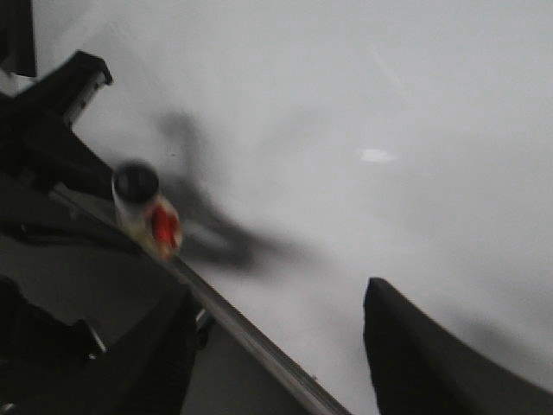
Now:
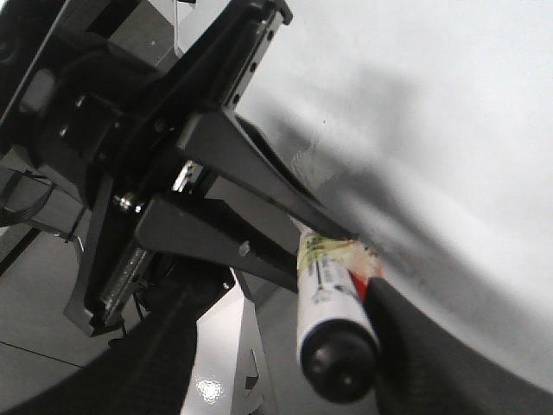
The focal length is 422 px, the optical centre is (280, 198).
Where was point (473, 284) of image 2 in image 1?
[306, 257]
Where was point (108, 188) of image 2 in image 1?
moved
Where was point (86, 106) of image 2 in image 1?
out of view
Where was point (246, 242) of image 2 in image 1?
moved
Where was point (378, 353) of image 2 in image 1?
on the gripper
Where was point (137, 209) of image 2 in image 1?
out of view
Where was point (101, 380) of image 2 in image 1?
on the gripper
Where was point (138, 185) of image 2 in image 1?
out of view
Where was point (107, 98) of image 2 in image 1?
out of view
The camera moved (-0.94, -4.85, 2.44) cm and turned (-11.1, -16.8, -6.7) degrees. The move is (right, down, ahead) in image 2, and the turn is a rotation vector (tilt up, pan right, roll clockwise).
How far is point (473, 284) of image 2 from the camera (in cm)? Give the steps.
Same point in image 1: (306, 257)
Lens distortion: small
With the camera's turn undone = (306, 257) rotated by (11.1, 16.8, 6.7) degrees = (433, 186)
Parallax in y = 186 - 284 = -98 px
Pixels from centre = 186 - 198 = -12 px
Depth = (focal length * move down - pixels from centre * move ahead) / parallax = (422 * (-4.85) - (-12) * 2.44) / (-98) = (-2046.7 - (-29.28)) / (-98) = -2017.42 / (-98) = 20.6 cm
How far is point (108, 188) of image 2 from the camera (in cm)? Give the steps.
Same point in image 1: it moved, so can't triangulate
Depth by eye: about 16.6 cm
